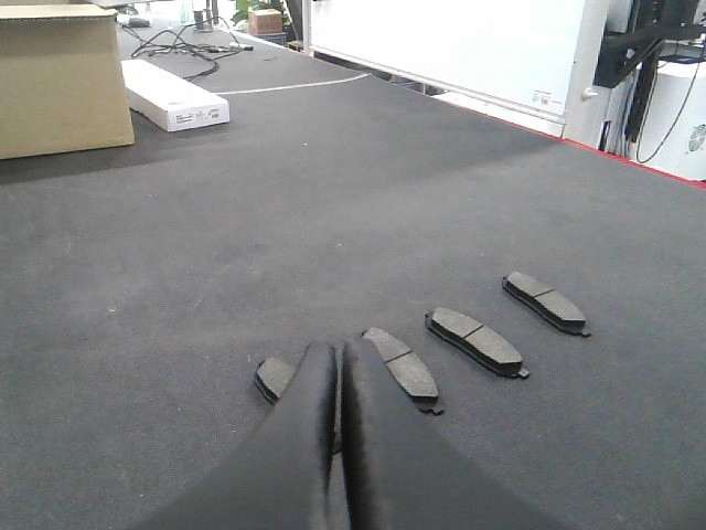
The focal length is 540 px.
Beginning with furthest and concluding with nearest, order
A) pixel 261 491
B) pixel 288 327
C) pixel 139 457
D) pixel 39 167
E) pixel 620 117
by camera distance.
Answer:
1. pixel 620 117
2. pixel 39 167
3. pixel 288 327
4. pixel 139 457
5. pixel 261 491

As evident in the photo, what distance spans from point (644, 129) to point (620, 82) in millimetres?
190

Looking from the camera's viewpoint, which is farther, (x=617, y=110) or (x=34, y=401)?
(x=617, y=110)

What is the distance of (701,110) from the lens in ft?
5.412

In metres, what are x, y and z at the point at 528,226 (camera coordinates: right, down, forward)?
(0.261, -0.021, 0.753)

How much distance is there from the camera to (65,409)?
0.445 m

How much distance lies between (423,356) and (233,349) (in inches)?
7.02

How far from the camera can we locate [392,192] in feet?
2.816

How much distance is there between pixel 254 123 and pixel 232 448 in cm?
88.9

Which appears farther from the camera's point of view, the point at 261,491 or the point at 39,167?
the point at 39,167

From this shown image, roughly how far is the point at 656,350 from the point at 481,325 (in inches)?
6.55

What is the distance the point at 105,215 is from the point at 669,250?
753 mm

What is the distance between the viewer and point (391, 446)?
82 millimetres

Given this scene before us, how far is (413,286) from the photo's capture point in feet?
2.015

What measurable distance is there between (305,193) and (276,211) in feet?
0.257

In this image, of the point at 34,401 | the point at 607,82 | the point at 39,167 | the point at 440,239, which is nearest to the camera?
the point at 34,401

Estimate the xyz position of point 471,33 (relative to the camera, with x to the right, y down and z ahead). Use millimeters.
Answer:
(315, -498, 1308)

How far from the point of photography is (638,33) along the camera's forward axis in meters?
1.452

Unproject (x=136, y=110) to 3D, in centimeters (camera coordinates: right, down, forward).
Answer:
(-46.3, -29.8, 124.4)

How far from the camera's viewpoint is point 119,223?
0.747 metres

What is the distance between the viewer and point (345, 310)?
57.0 centimetres

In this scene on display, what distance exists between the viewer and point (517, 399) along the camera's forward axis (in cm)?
46.5

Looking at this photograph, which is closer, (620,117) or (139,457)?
(139,457)
